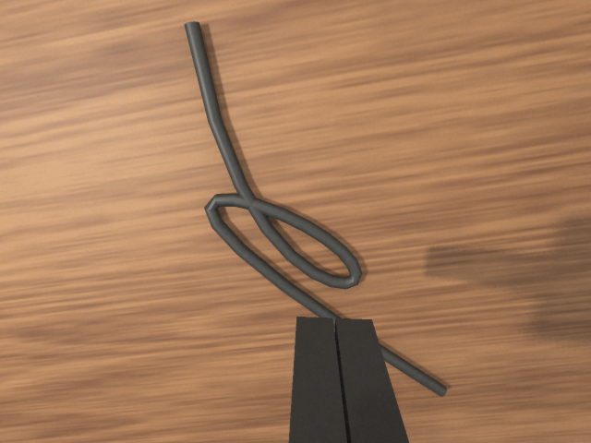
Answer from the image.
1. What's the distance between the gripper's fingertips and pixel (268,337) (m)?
About 0.101 m
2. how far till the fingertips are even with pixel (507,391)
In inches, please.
About 2.9 in
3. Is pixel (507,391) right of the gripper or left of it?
Right
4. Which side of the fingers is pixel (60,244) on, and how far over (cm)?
14.9 cm left
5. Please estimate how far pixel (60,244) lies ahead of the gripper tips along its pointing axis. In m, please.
About 0.077 m
